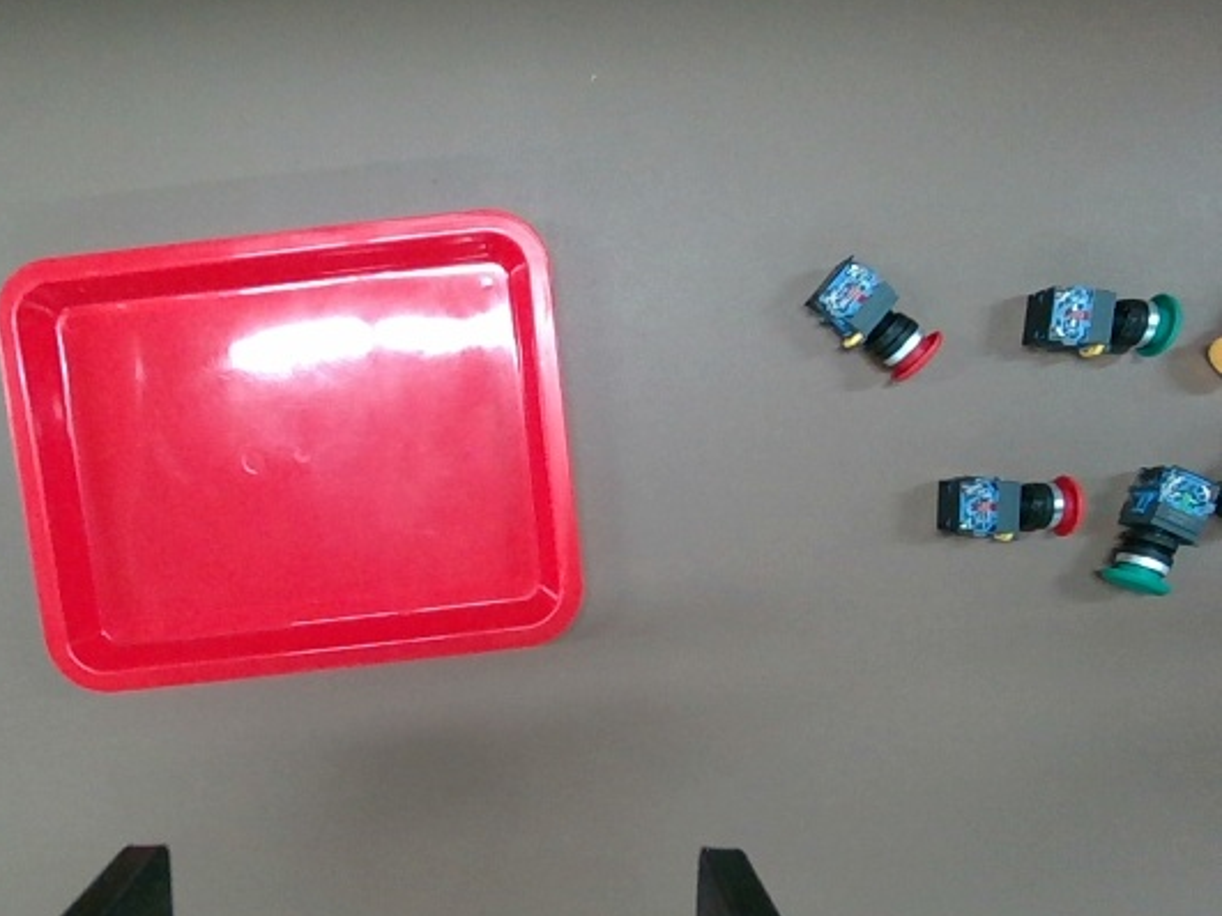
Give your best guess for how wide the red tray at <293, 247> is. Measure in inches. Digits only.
13.1

